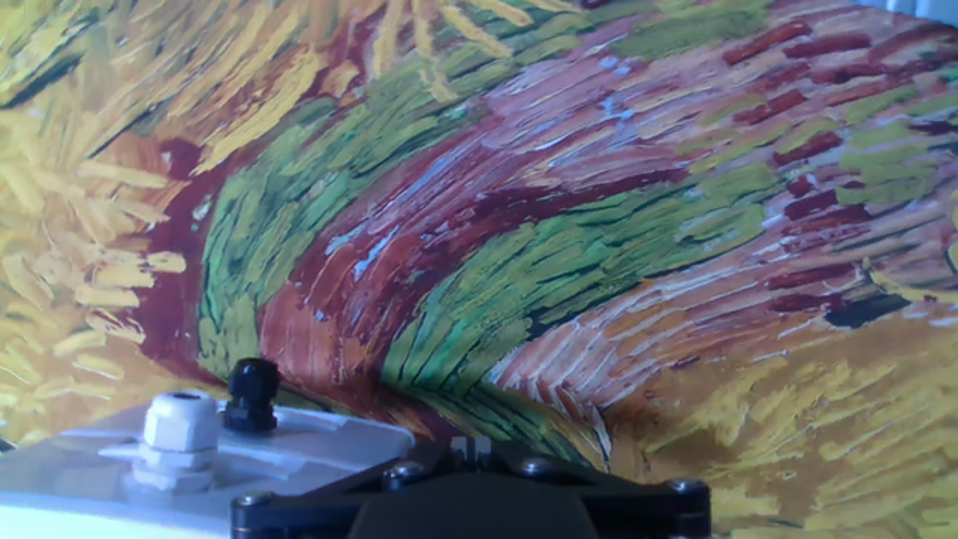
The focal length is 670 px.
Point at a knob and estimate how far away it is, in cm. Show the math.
Pixel: (255, 379)
Endpoints: (249, 432), (254, 360)
Size in pixels = √((254 − 249)² + (432 − 360)²) = 72 px
True size ≈ 3.6 cm
Depth = focal length × true size / size in pixels = 670 × 3.6 / 72 = 33.5 cm
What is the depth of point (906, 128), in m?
0.43
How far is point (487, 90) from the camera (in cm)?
43.4
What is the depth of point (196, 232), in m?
0.43
